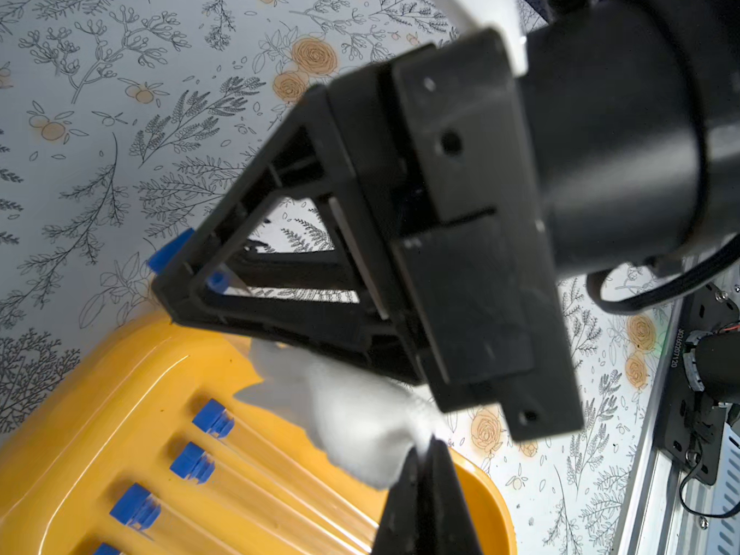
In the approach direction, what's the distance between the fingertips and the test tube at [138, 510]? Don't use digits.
five centimetres
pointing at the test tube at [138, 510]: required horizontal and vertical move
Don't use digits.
left by fifteen centimetres, down by eleven centimetres
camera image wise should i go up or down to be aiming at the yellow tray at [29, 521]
down
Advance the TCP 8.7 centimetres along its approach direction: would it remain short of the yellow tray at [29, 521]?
nope
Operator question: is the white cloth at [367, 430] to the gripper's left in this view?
yep
